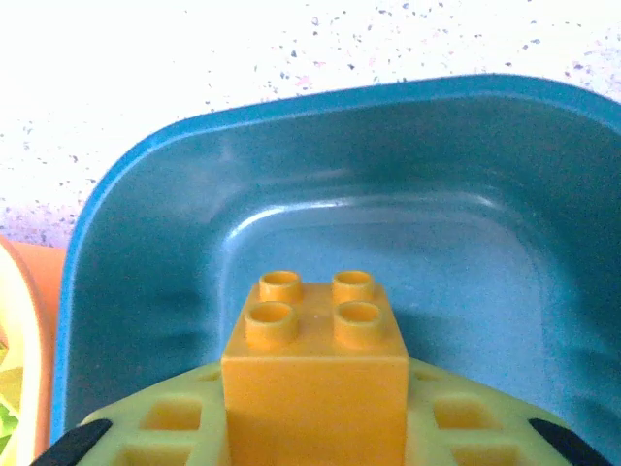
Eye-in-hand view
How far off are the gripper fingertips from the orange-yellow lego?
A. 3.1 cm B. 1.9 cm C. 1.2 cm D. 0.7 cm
A

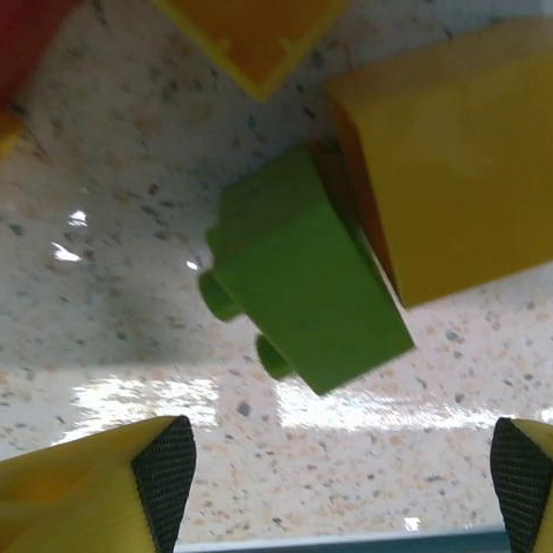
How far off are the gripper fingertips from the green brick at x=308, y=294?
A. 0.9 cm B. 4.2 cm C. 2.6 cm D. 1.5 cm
B

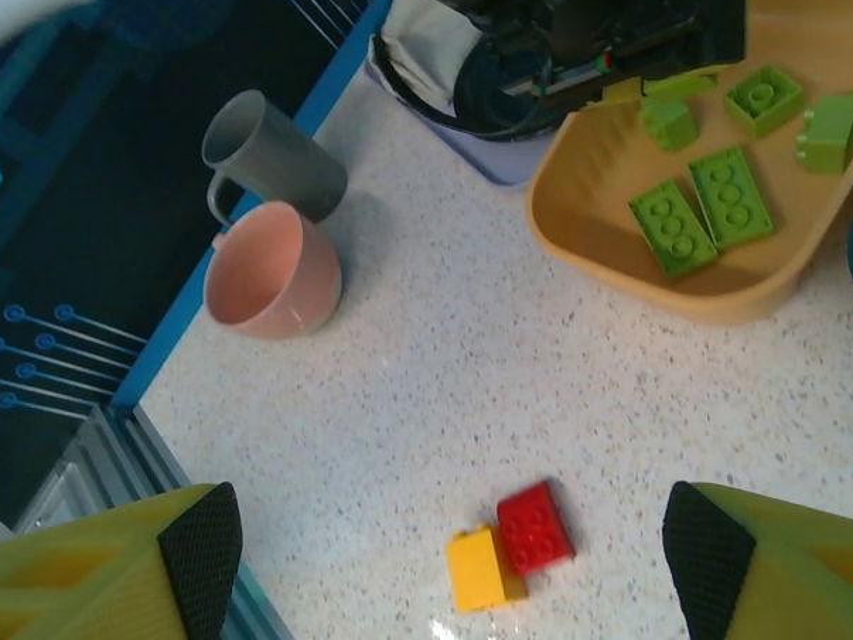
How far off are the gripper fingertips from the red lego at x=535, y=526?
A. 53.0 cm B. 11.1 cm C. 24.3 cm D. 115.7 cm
C

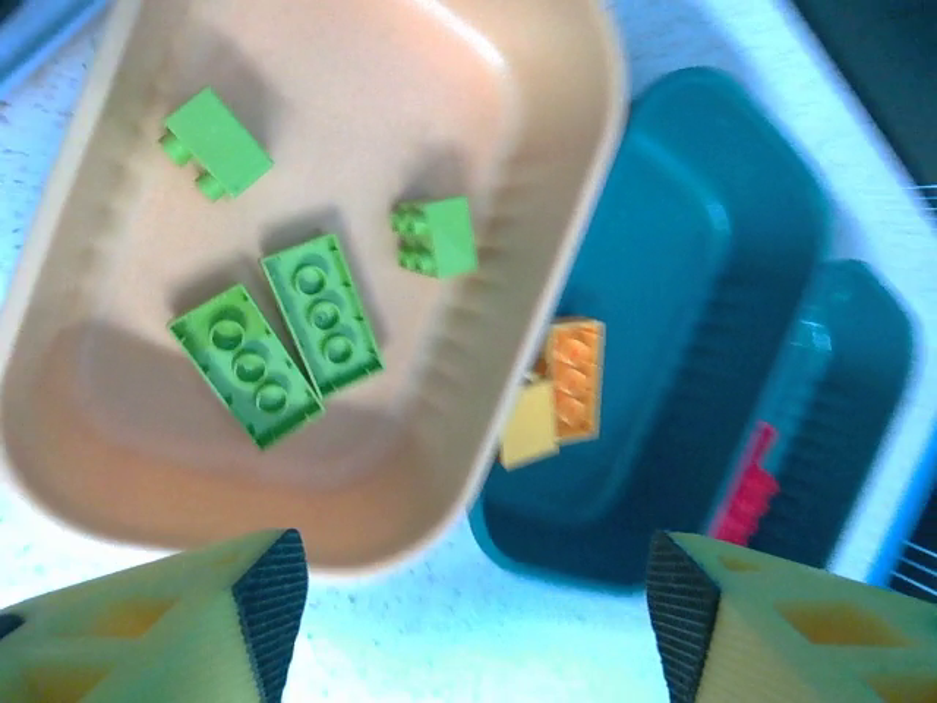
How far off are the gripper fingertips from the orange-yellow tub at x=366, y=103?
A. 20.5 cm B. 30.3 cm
A

